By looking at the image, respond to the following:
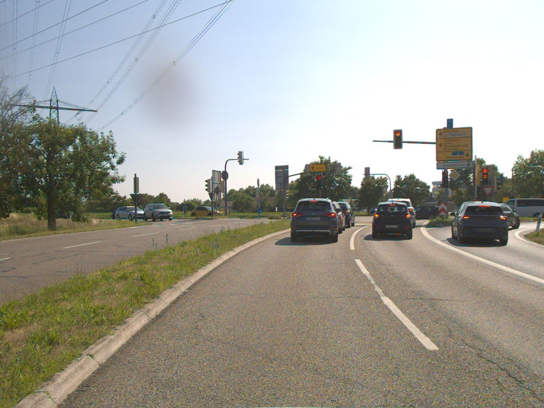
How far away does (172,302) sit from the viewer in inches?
322

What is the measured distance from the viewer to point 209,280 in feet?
34.6

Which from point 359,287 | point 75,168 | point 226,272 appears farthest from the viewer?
point 75,168

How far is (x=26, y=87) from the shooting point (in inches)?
918

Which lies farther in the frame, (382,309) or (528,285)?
(528,285)

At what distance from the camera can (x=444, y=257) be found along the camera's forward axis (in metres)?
15.4

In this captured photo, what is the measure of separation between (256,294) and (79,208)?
25234 mm

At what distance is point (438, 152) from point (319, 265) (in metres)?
29.7

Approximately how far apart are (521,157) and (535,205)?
36.8 m

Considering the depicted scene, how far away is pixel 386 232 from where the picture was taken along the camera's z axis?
931 inches

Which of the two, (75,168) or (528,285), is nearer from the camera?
(528,285)

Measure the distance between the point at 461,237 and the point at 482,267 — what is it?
8.40 meters

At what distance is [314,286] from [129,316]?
13.0ft

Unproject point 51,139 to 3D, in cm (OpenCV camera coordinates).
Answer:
(-1109, -309, 2795)

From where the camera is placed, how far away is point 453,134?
3970 centimetres

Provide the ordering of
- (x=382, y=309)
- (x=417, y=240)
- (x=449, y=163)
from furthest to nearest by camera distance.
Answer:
1. (x=449, y=163)
2. (x=417, y=240)
3. (x=382, y=309)

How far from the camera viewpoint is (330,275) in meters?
11.4

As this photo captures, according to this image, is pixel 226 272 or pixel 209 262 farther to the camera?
pixel 209 262

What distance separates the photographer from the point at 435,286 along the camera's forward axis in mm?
9975

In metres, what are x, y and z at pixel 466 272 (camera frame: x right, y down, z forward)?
(4.16, 1.40, 11.96)

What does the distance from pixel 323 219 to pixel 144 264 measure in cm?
1022

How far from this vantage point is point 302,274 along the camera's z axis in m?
11.4

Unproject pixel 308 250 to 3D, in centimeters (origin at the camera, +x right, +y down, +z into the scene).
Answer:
(109, 134, 1680)
